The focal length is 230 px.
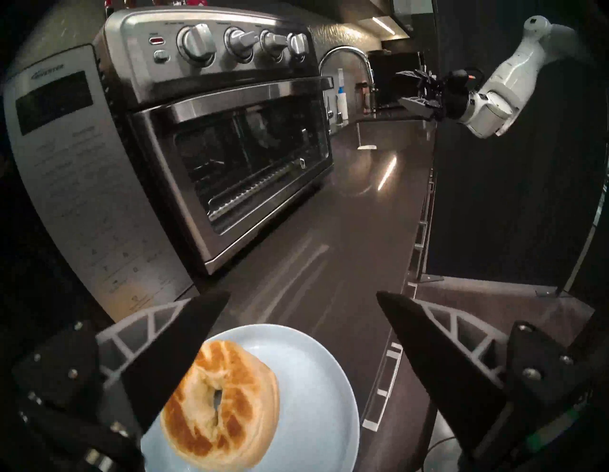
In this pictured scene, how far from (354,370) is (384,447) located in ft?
2.77

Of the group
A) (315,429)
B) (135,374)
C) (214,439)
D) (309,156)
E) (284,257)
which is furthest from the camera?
(309,156)

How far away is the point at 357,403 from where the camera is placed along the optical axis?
0.18 meters

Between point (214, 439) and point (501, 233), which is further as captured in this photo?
point (501, 233)

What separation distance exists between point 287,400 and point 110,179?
0.771 feet

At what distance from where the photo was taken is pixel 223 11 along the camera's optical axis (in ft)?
0.77

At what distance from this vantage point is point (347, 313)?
257mm

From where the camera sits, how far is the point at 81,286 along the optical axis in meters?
0.15

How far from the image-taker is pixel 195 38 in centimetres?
20.4

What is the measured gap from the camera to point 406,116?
1331 millimetres

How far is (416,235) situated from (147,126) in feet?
1.24

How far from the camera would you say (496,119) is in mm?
446

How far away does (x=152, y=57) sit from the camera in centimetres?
18.7

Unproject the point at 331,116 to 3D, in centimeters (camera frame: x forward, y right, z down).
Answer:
(127.7, 16.4, -66.9)

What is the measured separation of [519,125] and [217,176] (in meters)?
1.13

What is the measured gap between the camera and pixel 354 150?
84.0cm

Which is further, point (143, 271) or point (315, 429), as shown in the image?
point (143, 271)

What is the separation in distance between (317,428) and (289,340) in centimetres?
8.2

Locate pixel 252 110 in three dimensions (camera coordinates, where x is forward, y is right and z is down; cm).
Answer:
(31.4, -7.1, -17.5)

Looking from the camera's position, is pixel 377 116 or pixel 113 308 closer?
pixel 113 308

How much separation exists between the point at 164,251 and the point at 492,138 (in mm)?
1166

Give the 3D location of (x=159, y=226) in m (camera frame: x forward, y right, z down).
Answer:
(0.208, -0.136, -0.007)

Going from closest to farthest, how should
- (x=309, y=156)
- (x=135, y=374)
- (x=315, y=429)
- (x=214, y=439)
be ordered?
(x=135, y=374) → (x=214, y=439) → (x=315, y=429) → (x=309, y=156)
